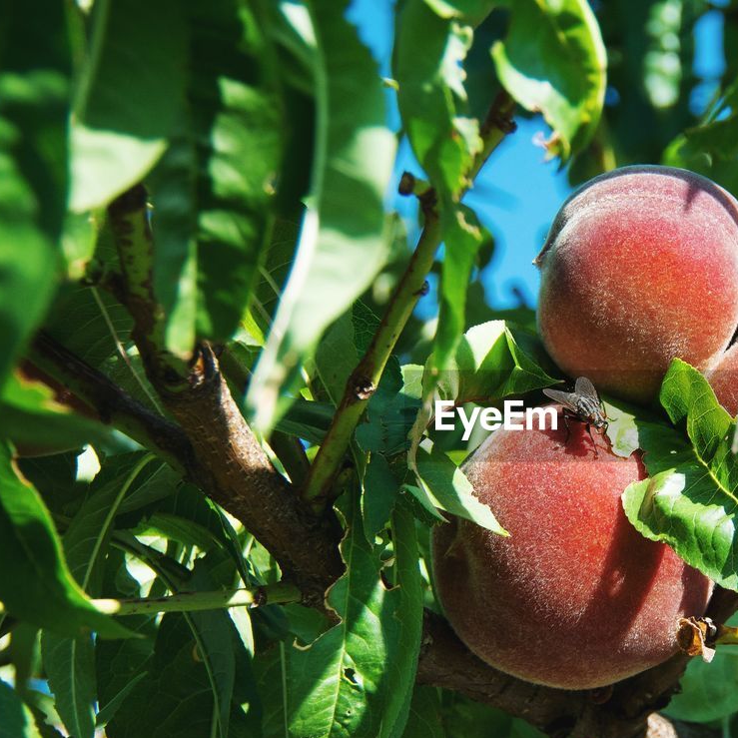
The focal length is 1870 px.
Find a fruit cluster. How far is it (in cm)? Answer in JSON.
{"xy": [624, 343], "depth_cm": 50.3}
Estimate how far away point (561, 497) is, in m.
0.493
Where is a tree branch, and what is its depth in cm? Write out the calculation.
Position in the image: (211, 423)
Opposite edges: (111, 205), (333, 619)
Size in the image = √((333 - 111)² + (619 - 205)²) = 470 px
Physical size ≈ 11.2 cm
Depth = focal length × physical size / size in the image = 1870 × 11.2 / 470 = 44.6 cm
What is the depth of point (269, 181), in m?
0.366
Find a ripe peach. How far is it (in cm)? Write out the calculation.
Position in the image: (560, 565)
Opposite edges: (481, 445), (635, 672)
Size in the image = √((635 - 481)² + (672 - 445)²) = 274 px
Physical size ≈ 7.2 cm
Depth = focal length × physical size / size in the image = 1870 × 7.2 / 274 = 49.1 cm
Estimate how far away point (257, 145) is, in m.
0.364
